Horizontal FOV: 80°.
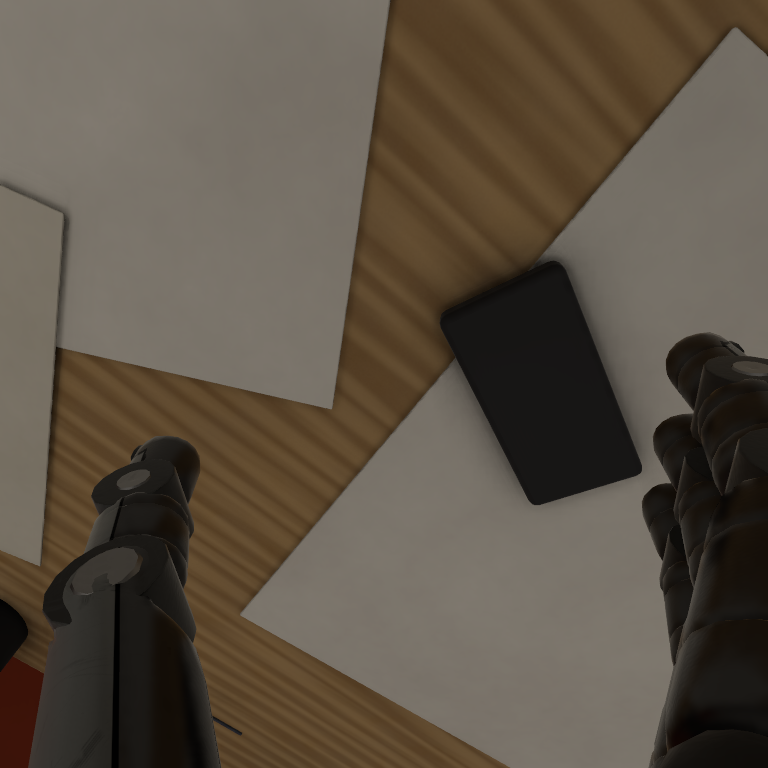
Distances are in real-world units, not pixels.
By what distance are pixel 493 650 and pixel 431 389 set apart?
353 millimetres

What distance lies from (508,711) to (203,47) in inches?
30.29

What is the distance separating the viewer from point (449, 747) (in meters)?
0.651

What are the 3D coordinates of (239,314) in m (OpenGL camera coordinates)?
(-0.128, 0.062, -0.404)

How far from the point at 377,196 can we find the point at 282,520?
35.3cm

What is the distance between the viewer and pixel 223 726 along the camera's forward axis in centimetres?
71.5

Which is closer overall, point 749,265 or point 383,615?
point 749,265

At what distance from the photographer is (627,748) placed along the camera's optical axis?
0.588m

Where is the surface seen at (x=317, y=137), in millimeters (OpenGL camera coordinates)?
(-49, 181, -335)

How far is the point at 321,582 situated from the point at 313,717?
0.288 metres

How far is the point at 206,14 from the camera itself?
0.312 meters

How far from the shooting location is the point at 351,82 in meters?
0.317

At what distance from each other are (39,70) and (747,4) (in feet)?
1.579

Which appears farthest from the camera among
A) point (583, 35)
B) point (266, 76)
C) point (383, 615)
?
point (383, 615)

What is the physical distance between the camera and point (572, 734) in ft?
1.941

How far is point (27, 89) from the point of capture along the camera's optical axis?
1.145ft

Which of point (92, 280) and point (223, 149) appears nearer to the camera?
point (223, 149)

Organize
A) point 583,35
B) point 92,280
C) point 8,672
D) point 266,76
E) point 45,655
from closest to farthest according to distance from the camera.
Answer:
point 583,35
point 266,76
point 92,280
point 45,655
point 8,672

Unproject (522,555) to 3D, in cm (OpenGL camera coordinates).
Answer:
(14.4, -17.9, -47.5)

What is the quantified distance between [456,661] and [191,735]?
1.942 feet

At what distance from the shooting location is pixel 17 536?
58.1cm

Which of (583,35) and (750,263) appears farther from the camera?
(750,263)

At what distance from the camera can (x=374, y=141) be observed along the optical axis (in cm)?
33.3
